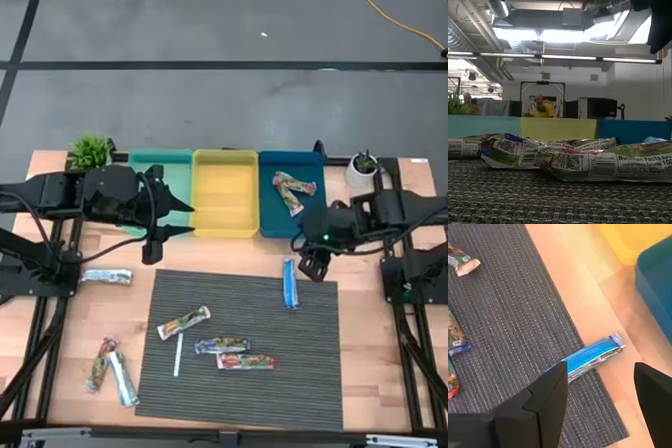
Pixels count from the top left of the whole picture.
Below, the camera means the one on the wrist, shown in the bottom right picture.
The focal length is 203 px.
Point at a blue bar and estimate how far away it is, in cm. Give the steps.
Location: (587, 358)
Endpoints: (587, 346), (597, 364)
Size in pixels = √((597 - 587)² + (364 - 346)²) = 21 px
Physical size ≈ 2.9 cm
Distance = focal length · physical size / size in pixels = 203 · 2.9 / 21 = 28.0 cm
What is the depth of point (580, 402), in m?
0.295
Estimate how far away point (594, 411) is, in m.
0.293
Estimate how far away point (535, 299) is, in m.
0.316
